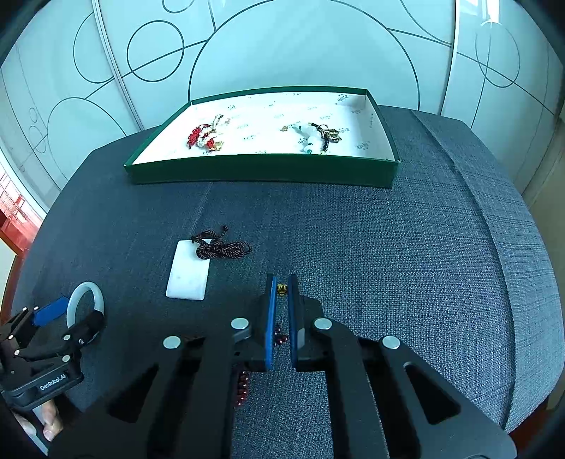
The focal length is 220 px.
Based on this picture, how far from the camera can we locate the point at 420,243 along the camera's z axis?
0.518 ft

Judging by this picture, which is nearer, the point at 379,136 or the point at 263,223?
the point at 263,223

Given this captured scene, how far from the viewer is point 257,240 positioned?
0.177 m

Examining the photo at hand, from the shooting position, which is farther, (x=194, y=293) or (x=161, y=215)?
(x=161, y=215)

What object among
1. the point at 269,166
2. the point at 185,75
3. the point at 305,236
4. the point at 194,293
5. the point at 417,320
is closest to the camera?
the point at 417,320

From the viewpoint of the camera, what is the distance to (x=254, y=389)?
110 millimetres

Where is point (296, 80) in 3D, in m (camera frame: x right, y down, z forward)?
(0.025, -0.279, 0.340)

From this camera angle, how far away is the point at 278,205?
19.7 centimetres

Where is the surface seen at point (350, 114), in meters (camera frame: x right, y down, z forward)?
(0.105, -0.177, 0.293)

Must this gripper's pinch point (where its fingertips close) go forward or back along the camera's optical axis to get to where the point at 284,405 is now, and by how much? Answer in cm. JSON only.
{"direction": "back", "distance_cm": 2.8}

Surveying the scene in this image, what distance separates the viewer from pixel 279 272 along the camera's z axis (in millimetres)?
158

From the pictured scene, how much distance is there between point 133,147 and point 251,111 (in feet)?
0.825

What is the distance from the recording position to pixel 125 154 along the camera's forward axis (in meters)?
0.332

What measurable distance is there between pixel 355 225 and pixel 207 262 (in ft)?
0.408

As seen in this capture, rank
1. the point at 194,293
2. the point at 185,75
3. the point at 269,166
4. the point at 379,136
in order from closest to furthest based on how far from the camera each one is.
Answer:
the point at 194,293, the point at 269,166, the point at 379,136, the point at 185,75

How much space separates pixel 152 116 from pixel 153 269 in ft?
1.405

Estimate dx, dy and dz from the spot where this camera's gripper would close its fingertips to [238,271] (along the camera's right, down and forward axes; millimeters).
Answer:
(-35, -4, 33)

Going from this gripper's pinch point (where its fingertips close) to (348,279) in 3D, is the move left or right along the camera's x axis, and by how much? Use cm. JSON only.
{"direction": "right", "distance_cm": 4.6}

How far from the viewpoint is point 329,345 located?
2.42 inches

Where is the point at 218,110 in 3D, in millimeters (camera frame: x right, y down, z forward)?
(-120, -222, 353)

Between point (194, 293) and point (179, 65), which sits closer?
point (194, 293)

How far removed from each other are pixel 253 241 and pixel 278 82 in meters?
0.334

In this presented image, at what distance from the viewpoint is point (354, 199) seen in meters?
0.193

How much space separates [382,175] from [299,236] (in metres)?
0.098

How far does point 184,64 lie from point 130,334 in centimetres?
45.4

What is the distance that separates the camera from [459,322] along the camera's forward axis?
11.4cm

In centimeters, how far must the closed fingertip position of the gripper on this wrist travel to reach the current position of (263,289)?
2.8
